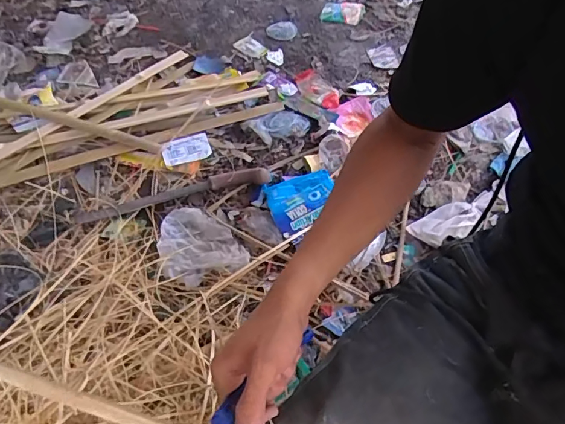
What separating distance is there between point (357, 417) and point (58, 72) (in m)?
1.188

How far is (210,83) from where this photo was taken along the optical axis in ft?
3.602

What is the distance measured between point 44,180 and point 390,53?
35.89 inches

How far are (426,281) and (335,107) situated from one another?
65.5cm

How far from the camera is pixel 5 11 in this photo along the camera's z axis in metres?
1.298

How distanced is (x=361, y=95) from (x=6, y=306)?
848 millimetres

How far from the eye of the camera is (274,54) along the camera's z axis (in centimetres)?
117.9

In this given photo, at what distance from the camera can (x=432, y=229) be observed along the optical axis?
836mm

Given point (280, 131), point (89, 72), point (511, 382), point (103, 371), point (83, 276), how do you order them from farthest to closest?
point (89, 72) → point (280, 131) → point (83, 276) → point (103, 371) → point (511, 382)

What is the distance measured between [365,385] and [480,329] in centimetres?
12.3

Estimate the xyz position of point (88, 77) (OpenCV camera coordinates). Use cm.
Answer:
(-51.1, -35.5, 114.5)

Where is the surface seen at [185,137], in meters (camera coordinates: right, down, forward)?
(-0.222, -0.170, 0.990)

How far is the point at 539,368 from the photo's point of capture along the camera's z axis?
0.374 metres

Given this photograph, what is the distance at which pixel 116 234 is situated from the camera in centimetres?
83.5

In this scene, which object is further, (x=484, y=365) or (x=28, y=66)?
(x=28, y=66)

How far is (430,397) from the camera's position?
396mm

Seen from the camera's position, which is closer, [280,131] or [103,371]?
[103,371]

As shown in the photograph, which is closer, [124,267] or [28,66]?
[124,267]

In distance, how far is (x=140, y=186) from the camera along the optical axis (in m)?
0.927

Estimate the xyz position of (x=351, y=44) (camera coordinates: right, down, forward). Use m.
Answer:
(0.192, -0.466, 1.208)

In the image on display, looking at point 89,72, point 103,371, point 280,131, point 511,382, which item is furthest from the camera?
point 89,72

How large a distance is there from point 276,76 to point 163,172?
40.6 cm

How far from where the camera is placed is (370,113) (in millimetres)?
1035
